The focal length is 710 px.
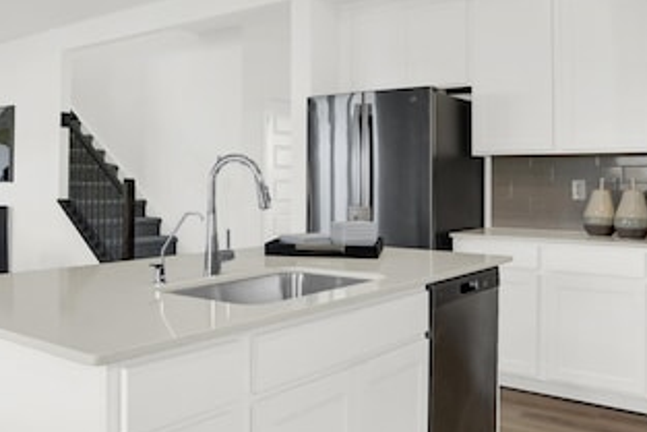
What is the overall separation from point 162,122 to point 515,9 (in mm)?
4721

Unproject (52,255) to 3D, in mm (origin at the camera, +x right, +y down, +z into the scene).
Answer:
(-2784, 401, 7114)

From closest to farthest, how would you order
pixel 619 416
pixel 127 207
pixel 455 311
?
pixel 455 311 → pixel 619 416 → pixel 127 207

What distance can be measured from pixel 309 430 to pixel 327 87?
3.28m

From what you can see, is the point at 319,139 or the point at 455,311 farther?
the point at 319,139

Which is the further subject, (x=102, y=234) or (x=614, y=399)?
(x=102, y=234)

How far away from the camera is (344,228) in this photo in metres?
2.93

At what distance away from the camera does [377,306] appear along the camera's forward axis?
2191mm

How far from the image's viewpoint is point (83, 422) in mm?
1429

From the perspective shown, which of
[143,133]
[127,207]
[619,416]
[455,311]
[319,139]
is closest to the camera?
[455,311]

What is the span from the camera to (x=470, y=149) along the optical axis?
15.0 ft

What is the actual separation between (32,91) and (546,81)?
5256 millimetres

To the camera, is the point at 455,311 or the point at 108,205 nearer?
the point at 455,311

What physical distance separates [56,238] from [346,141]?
12.8 feet

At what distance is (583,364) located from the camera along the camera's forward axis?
398 cm

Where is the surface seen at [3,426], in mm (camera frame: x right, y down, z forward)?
(-745, 488, 1620)

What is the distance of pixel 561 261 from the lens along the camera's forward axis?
4.02 meters

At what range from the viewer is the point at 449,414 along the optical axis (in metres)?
2.63

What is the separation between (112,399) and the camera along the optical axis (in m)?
1.39

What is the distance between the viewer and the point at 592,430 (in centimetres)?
365

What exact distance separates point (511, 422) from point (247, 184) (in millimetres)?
4042

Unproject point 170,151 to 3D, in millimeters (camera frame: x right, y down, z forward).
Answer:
(-1739, -729, 7907)

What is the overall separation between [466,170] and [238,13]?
209 centimetres
